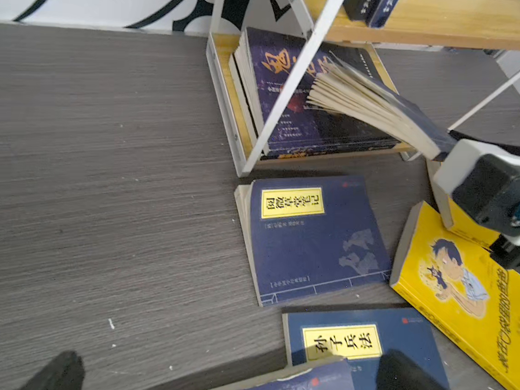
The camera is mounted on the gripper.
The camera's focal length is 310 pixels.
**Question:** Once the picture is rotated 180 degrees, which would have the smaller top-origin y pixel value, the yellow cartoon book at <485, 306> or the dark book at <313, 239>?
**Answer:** the yellow cartoon book

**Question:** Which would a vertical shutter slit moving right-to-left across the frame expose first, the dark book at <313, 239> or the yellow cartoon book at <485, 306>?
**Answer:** the yellow cartoon book

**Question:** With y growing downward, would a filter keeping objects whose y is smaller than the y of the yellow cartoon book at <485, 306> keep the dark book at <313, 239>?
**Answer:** yes

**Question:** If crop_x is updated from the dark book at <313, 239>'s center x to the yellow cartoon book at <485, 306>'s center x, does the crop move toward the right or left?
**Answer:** right

